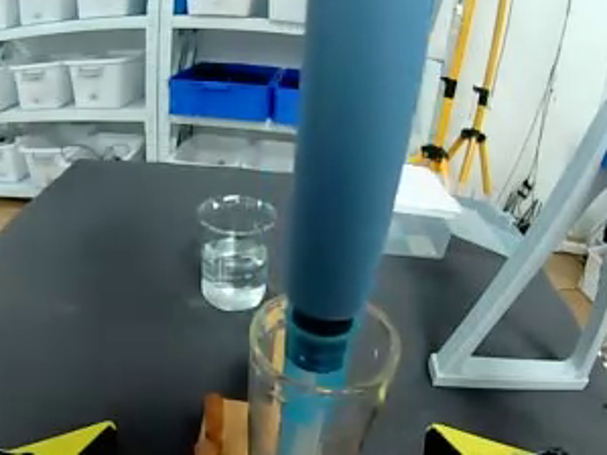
The depth of pixel (449, 409) is 1 foot.
The depth of pixel (86, 66) is 5 feet.
The depth of pixel (242, 328) is 1 foot.
The depth of pixel (510, 25) is 6 feet.
The depth of pixel (553, 171) is 8 feet.
The depth of pixel (212, 141) is 7 feet.
From pixel (216, 443) to pixel (86, 66) it is 6 feet.
The segment joining pixel (553, 171) and pixel (242, 328) has a length of 9 feet.
